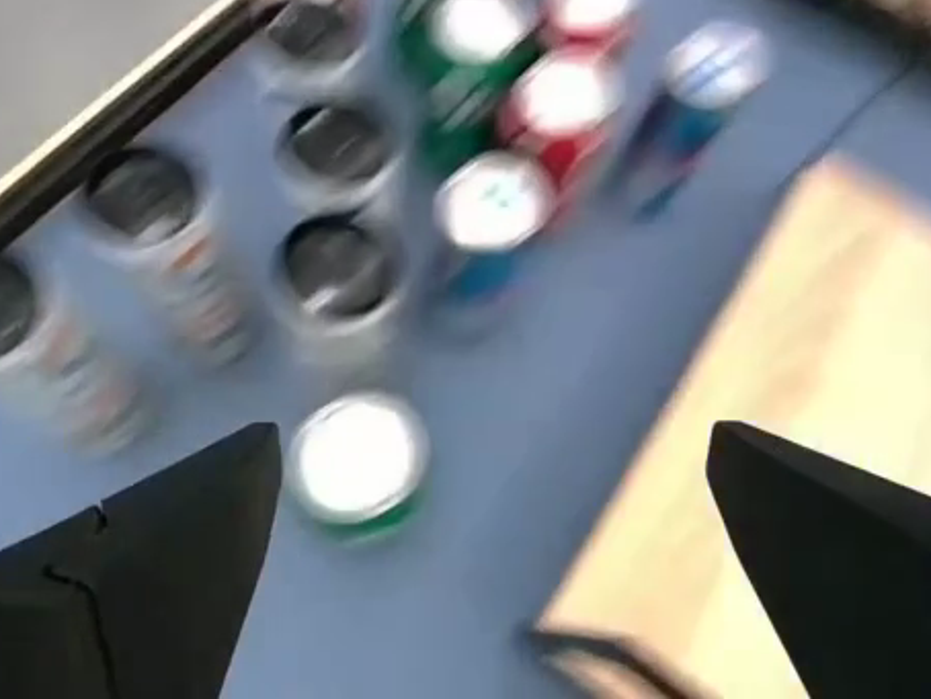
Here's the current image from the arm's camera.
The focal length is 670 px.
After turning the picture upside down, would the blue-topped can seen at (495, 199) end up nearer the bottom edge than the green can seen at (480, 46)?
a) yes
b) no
b
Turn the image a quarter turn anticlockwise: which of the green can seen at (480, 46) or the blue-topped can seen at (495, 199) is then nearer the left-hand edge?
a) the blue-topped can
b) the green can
b
